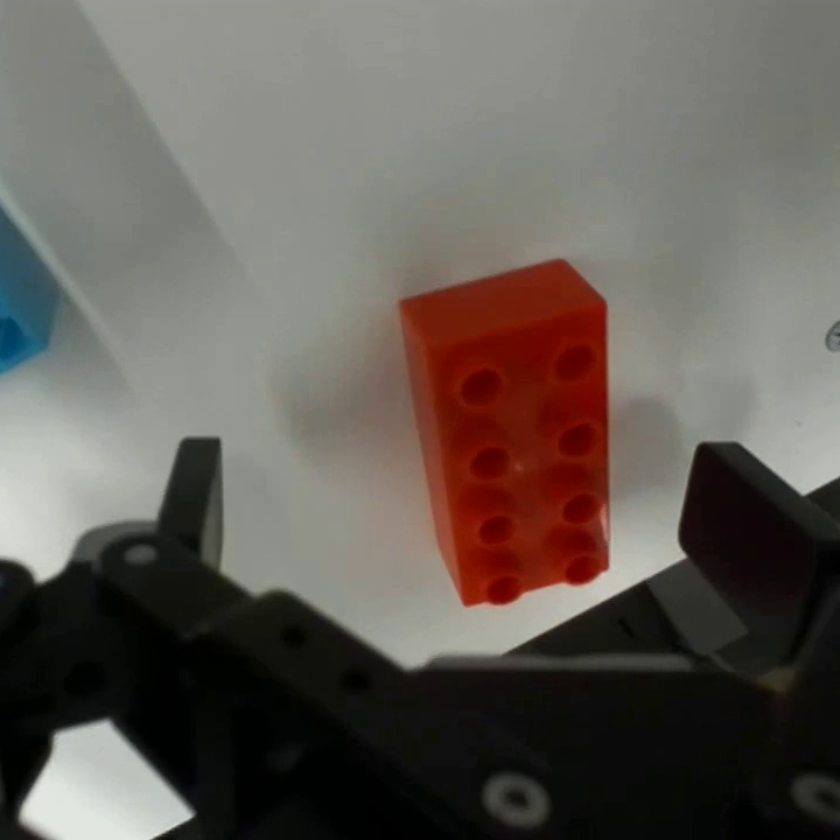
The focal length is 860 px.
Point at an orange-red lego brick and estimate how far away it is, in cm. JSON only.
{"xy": [505, 334], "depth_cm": 14.4}
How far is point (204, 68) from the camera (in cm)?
14.1
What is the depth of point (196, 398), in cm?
17.2
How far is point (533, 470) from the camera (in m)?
0.160
